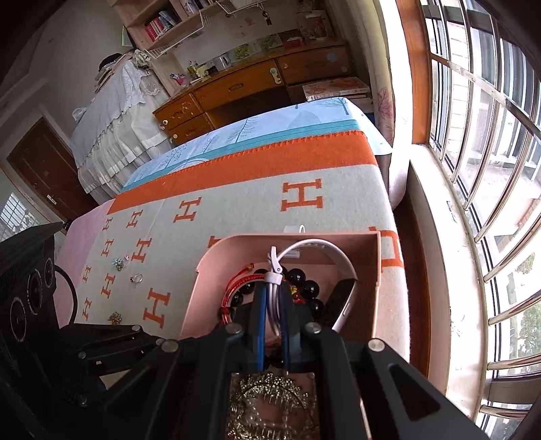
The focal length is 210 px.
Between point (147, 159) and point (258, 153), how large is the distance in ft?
4.42

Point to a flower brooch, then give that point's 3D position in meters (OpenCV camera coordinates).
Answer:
(118, 263), at (-0.267, 0.053, 0.288)

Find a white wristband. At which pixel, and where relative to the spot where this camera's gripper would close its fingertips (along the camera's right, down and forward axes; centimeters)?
(318, 244), offset (2.9, -2.9, 0.3)

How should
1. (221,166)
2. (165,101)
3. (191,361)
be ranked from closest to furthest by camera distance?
(191,361) < (221,166) < (165,101)

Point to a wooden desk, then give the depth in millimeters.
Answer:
[236,88], 865 millimeters

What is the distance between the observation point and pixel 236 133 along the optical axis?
38.8 cm

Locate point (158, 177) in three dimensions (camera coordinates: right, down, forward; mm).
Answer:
(-267, -131, 424)

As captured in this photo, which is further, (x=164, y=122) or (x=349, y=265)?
(x=164, y=122)

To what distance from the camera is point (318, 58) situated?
666mm

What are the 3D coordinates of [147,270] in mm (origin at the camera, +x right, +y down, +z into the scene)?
(-177, 53, 256)

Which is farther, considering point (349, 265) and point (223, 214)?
point (223, 214)

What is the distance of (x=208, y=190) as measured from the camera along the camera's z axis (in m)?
0.30

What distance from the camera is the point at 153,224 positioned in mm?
315

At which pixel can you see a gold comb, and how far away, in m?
(270, 389), 0.119 m

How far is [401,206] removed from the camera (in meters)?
0.82

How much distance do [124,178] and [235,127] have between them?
5.023 feet

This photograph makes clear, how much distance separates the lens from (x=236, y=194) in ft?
0.88

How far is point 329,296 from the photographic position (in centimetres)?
13.8

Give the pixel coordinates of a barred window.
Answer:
(473, 169)

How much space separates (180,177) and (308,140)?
252 millimetres

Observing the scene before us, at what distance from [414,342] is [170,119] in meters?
1.68

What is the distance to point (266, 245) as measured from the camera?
0.521ft
